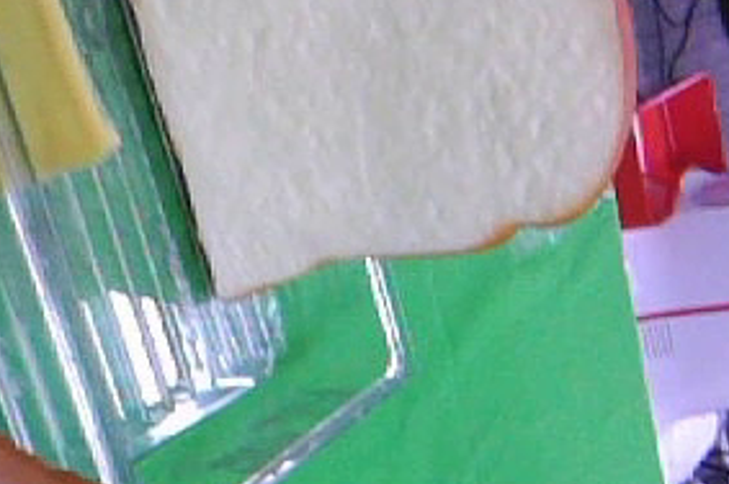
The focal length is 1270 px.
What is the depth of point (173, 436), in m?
0.376
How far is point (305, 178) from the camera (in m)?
0.362
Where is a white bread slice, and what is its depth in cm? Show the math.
Pixel: (390, 55)
Endpoints: (168, 131), (626, 8)
Size in the image = √((626 − 168)² + (131 − 8)²) = 474 px
Actual size ≈ 13.2 cm
Depth = focal length × actual size / size in the image = 1270 × 13.2 / 474 = 35.4 cm
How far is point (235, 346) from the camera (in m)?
0.399
